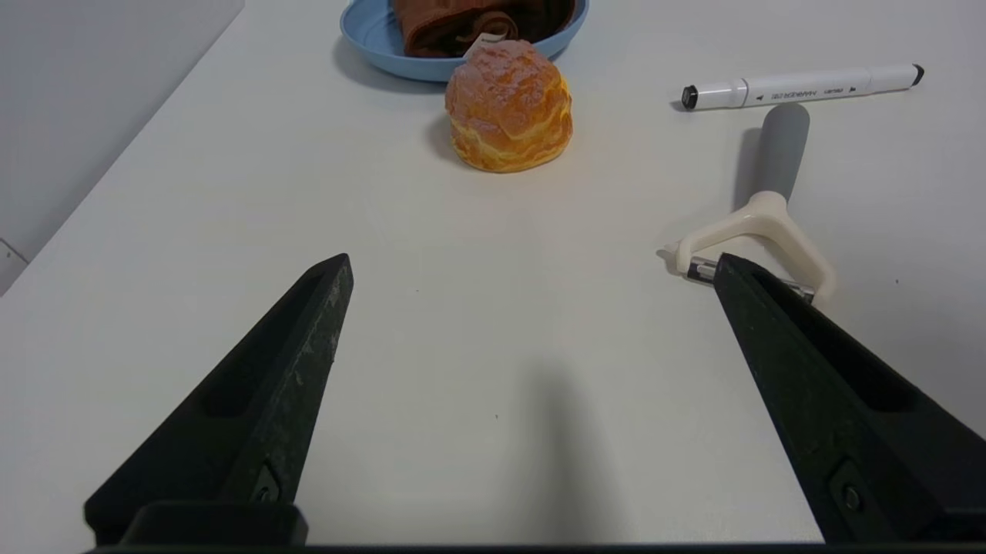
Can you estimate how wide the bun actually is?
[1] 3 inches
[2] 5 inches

[1]

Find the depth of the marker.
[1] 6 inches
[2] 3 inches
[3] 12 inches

[3]

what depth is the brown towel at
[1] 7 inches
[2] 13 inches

[2]

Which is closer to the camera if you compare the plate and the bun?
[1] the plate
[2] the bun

[2]

